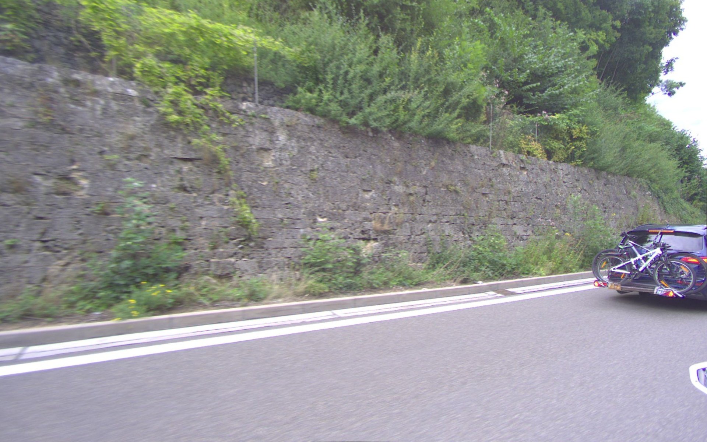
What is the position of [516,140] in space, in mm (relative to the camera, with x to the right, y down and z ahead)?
(5854, -2908, 13206)

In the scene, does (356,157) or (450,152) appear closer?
(356,157)

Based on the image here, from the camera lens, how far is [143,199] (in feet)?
20.2

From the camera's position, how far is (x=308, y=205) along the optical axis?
7738mm

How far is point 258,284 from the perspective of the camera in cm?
650

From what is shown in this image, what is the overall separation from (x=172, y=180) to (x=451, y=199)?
6892 millimetres

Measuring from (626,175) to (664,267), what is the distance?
14.6 m

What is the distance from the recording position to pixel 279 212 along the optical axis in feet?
24.0

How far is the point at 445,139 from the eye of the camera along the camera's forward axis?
10.7 metres

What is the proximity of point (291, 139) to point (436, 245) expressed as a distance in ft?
14.4

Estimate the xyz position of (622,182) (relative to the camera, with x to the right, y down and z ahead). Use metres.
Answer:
(12.43, -1.84, 16.91)

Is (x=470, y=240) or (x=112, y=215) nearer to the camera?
(x=112, y=215)

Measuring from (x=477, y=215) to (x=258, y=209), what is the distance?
21.0ft

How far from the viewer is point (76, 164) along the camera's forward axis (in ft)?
19.1

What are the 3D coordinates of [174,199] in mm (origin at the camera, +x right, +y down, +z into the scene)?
(-3225, -413, 6423)

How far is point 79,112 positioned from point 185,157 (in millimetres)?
1694

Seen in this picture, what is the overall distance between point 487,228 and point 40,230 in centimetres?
949

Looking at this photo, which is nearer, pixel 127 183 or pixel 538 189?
pixel 127 183

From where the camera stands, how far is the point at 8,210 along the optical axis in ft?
17.1

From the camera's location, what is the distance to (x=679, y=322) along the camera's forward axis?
5684mm

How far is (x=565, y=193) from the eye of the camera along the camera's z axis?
1366 cm

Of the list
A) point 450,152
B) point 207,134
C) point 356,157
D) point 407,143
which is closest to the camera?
point 207,134

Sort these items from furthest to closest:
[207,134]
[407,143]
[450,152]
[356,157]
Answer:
[450,152]
[407,143]
[356,157]
[207,134]
